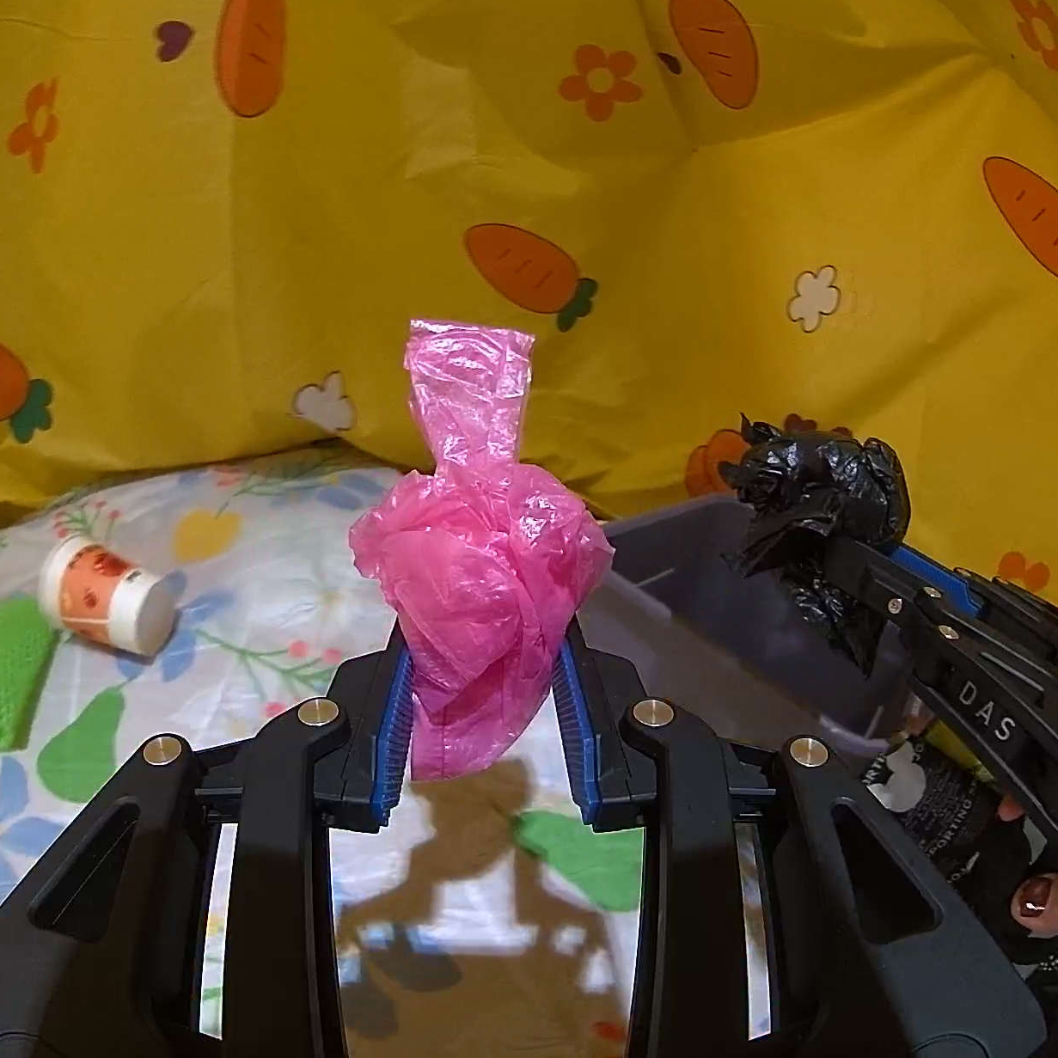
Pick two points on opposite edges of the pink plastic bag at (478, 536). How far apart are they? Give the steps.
Real size ≈ 4.9 cm
Endpoints: (358, 569), (585, 507)
Apparent size = √((585 − 358)² + (569 − 507)²) = 235 px
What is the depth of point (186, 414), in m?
0.382
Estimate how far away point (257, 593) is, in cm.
33.6
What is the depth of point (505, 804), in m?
0.234
